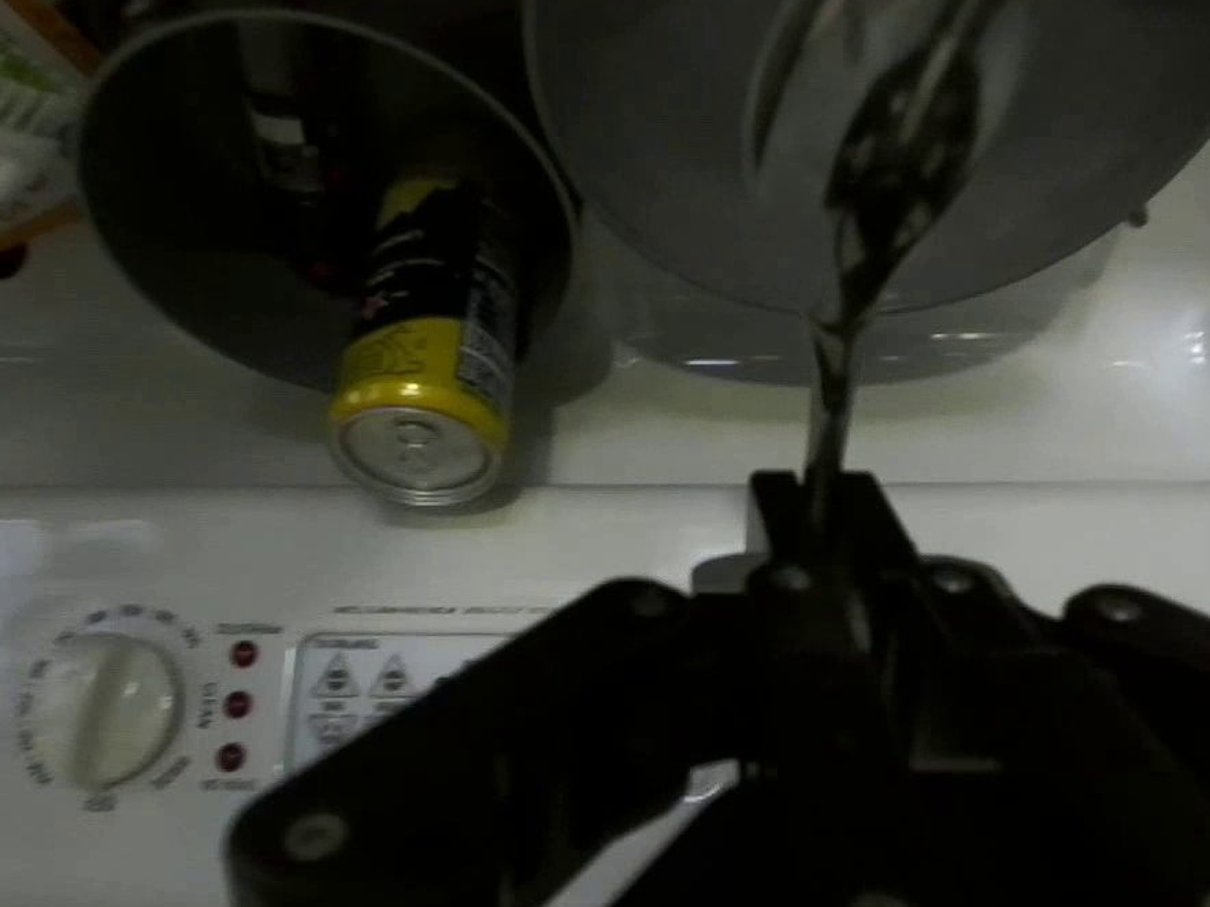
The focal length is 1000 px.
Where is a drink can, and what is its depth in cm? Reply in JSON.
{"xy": [426, 360], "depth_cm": 31.5}
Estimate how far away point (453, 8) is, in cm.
30.4
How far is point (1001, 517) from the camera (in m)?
0.379
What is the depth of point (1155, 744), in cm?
9.4
